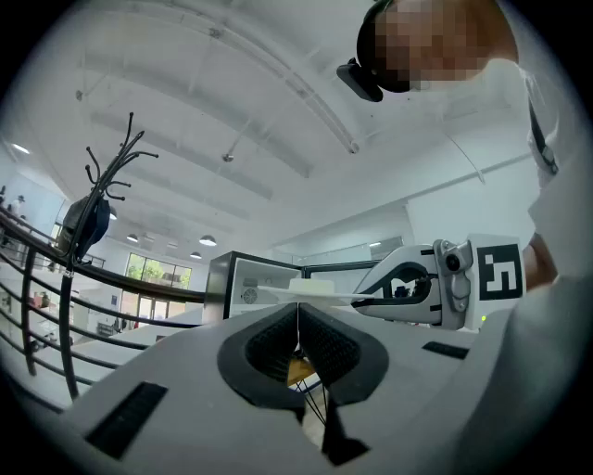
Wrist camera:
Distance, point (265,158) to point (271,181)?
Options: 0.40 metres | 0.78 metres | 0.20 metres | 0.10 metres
0.78 metres
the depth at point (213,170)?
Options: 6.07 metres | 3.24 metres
3.24 metres
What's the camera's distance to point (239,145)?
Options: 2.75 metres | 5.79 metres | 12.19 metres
2.75 metres
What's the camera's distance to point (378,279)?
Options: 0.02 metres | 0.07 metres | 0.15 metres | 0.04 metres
0.15 metres
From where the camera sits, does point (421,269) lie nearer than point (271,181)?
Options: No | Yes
Yes
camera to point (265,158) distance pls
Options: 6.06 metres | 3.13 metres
3.13 metres
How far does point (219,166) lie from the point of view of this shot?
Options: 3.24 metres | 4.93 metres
3.24 metres
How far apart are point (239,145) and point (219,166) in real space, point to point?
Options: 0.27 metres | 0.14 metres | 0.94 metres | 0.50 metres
0.94 metres
